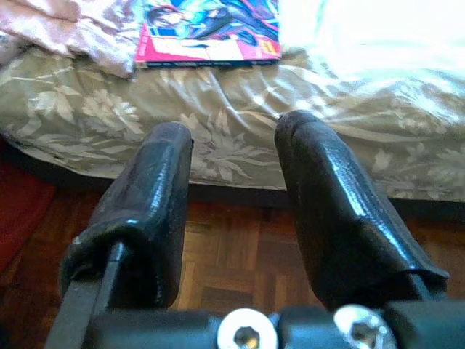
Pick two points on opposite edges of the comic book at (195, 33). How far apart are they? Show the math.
Actual size ≈ 20.8 cm
Opposite edges: (140, 33), (278, 33)
Size in pixels = 278 − 140 = 138 px
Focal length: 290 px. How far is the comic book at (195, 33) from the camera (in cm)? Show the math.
Depth = focal length × actual size / size in pixels = 290 × 20.8 / 138 = 43.7 cm
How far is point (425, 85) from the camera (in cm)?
38.8
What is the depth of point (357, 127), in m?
0.404
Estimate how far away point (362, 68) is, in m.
0.403
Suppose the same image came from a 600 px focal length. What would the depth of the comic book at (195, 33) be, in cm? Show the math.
Depth = focal length × actual size / size in pixels = 600 × 20.8 / 138 = 90.4 cm
